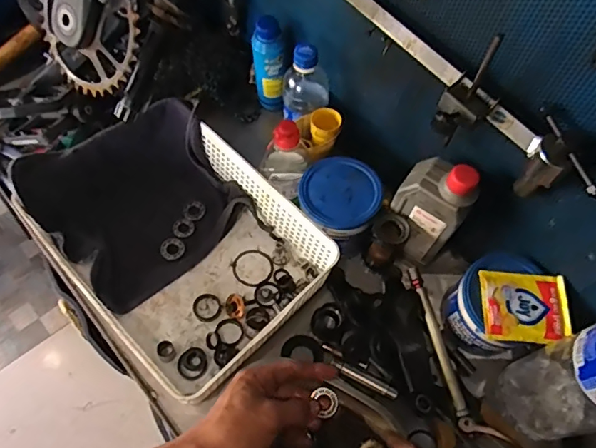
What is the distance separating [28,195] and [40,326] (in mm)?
1023

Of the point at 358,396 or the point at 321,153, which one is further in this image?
the point at 321,153

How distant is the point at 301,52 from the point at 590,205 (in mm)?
365

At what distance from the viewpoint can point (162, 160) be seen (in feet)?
2.179

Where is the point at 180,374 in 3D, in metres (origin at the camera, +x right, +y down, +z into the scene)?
(-0.137, 0.175, 0.566)

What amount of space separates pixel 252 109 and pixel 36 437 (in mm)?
1099

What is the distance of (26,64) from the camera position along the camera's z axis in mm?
714

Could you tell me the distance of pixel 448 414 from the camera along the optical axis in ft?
1.837

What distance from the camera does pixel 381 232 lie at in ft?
1.924

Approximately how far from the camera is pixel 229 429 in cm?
41.9

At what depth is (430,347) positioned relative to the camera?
59.6 cm

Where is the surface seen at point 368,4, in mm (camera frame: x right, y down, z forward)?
(74, -231, 512)

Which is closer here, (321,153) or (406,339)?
(406,339)

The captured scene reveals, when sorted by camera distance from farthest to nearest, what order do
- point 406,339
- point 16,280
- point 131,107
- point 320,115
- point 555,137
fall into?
1. point 16,280
2. point 320,115
3. point 406,339
4. point 131,107
5. point 555,137

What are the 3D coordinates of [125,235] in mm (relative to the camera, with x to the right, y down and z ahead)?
(-222, 15, 626)

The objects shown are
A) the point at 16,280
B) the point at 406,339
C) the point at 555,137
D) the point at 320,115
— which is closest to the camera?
the point at 555,137

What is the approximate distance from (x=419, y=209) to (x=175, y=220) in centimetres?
31.9

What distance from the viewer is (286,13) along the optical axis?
2.233 ft

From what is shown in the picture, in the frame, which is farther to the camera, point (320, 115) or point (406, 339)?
point (320, 115)

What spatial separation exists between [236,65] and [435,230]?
1.356 feet

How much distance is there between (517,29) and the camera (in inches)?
17.02

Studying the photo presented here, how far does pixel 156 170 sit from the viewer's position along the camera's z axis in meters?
0.661

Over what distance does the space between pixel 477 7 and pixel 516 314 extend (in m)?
0.321
